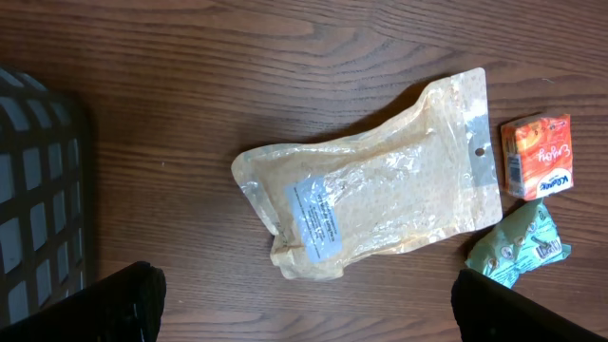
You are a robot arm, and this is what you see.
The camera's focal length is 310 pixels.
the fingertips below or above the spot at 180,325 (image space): above
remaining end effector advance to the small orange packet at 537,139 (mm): 195
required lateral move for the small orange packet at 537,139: right
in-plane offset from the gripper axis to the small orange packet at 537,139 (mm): 213 to the right, 24 down
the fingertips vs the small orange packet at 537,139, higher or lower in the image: lower
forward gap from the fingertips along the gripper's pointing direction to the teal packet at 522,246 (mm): 165
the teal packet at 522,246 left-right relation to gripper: right
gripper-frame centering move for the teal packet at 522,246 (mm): 213 to the right, 125 down
